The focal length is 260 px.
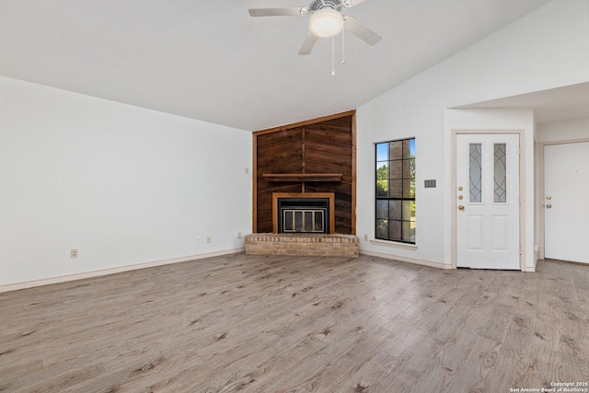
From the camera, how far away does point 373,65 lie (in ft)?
11.6

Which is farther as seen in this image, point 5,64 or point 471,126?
point 471,126

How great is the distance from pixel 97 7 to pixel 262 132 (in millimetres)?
3441

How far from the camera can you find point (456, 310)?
2449 millimetres

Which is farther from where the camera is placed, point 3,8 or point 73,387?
point 3,8

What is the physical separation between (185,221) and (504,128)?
5193mm

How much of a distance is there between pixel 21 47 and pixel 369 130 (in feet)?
14.9

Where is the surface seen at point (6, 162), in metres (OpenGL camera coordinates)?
(-3.33, 0.39, -3.00)

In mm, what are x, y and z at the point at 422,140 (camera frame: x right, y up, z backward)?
(2035, 890, -4102)

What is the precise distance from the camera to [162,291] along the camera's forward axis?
3006 mm

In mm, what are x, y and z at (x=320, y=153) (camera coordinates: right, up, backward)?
(514, 847, -5066)

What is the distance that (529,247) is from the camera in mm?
3680

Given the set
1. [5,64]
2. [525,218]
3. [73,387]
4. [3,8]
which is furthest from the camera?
[525,218]

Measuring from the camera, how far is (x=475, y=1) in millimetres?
2746

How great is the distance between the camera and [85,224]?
11.5 feet

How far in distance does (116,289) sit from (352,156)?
4.13 metres

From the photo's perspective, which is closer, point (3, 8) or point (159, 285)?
point (3, 8)

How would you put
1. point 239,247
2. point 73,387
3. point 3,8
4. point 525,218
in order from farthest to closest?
point 239,247
point 525,218
point 3,8
point 73,387

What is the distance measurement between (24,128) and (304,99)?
3.65 m

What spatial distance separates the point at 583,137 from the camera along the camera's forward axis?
4.09 meters

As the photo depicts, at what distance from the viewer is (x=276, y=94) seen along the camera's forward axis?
3.94 metres

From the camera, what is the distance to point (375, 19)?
274cm

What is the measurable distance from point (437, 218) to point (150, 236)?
4470 mm
